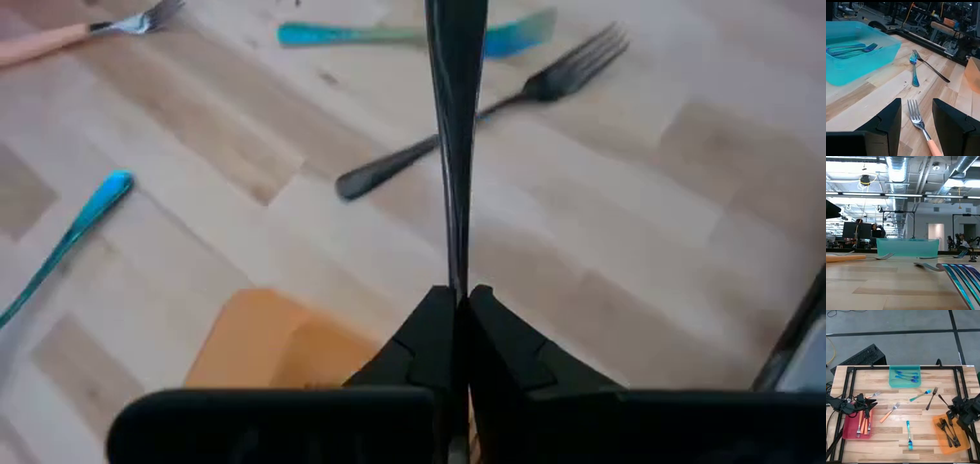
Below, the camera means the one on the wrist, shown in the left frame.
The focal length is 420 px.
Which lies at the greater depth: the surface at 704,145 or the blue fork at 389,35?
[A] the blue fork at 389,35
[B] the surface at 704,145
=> [A]
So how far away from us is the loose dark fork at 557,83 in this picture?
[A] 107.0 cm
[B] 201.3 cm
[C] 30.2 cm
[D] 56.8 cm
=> [C]
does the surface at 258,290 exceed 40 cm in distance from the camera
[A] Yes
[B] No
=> [B]
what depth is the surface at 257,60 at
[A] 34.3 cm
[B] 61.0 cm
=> [A]
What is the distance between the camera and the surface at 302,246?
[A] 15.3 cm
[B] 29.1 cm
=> [B]
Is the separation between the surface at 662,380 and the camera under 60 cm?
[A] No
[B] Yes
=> [B]
